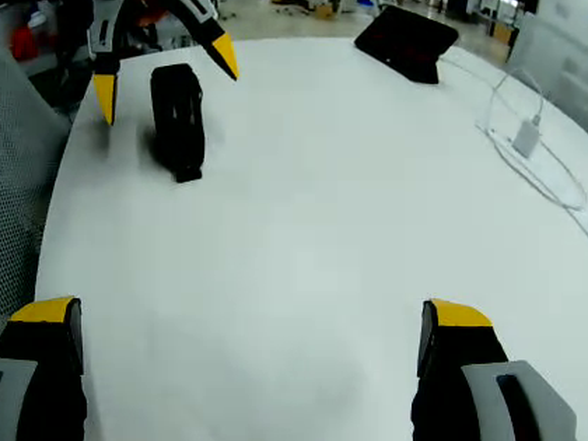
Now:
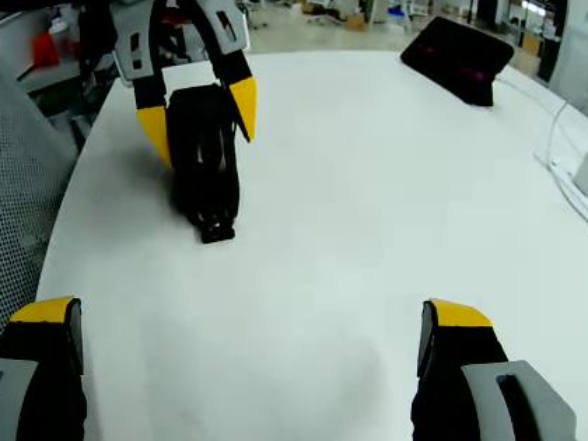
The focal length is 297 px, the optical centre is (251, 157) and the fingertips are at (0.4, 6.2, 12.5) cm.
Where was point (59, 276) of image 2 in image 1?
[55, 257]
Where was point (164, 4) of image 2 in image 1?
[139, 1]
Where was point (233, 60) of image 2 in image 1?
[208, 28]
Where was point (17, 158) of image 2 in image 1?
[17, 140]
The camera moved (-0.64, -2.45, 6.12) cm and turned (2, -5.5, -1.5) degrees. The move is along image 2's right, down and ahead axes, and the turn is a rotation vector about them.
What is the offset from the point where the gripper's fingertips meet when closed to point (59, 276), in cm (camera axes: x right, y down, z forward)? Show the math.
Match in image 1: (55, 257)
Lens distortion: too large to triangulate
Estimated depth ≈ 17.3 cm
Right of the camera ≈ -14.2 cm
Down from the camera ≈ 8.8 cm
From the fingertips = (right, down, depth) - fingertips = (-14.2, 8.8, 17.3) - (0.4, 6.2, 12.5) = (-14.6, 2.6, 4.8) cm
Would closing now pinch that exact spot? no
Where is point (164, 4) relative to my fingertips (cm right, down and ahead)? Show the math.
Match in image 1: (139, 1)
Lens distortion: too large to triangulate
Estimated depth ≈ 19.6 cm
Right of the camera ≈ -6.5 cm
Down from the camera ≈ -11.5 cm
From the fingertips = (right, down, depth) - fingertips = (-6.5, -11.5, 19.6) - (0.4, 6.2, 12.5) = (-6.9, -17.7, 7.1) cm
Would closing now pinch that exact spot? no
